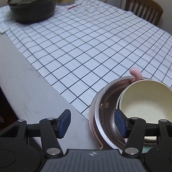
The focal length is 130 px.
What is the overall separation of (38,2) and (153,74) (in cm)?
55.2

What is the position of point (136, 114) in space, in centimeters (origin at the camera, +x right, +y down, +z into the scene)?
(8.8, 5.1, 22.0)

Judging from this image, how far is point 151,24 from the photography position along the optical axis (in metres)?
0.649

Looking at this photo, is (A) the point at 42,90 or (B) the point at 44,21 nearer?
(A) the point at 42,90

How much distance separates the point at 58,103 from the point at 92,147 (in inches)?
5.31

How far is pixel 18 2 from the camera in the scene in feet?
1.504

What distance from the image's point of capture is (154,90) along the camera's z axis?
22.1cm

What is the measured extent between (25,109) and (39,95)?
5.2cm

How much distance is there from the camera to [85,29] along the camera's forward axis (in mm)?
540

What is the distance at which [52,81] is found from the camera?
0.362 metres

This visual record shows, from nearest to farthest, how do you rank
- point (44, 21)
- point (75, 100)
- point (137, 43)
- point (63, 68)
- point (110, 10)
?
1. point (75, 100)
2. point (63, 68)
3. point (137, 43)
4. point (44, 21)
5. point (110, 10)

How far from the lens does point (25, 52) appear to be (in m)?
0.427

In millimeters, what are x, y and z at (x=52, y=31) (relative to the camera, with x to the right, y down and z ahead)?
(-145, -228, 519)

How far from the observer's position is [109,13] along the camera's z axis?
67.5 cm

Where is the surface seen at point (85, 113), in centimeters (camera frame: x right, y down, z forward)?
(-0.2, 6.5, 31.2)

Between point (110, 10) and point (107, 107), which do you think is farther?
point (110, 10)

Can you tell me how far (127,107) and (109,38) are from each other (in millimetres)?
371

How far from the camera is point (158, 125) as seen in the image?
0.085 metres

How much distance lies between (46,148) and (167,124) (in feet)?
0.277

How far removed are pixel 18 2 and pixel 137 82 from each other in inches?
23.17

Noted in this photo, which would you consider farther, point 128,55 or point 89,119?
point 128,55

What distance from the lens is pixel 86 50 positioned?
45.4 centimetres

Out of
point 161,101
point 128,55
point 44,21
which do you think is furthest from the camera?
point 44,21
